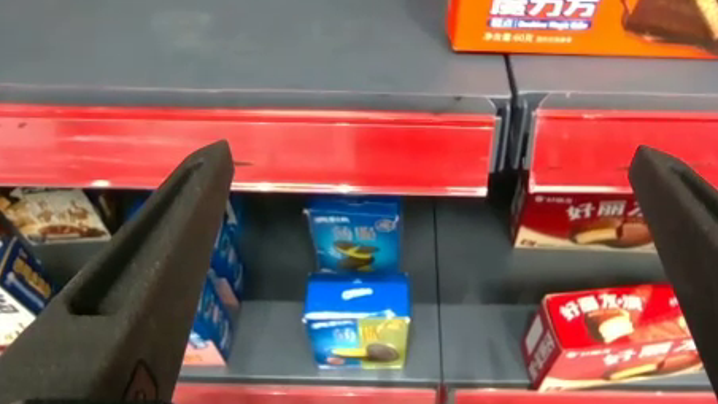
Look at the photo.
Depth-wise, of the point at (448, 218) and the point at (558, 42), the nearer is the point at (558, 42).
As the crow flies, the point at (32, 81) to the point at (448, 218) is 50.0 cm.
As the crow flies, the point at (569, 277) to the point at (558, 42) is 43.6 cm.
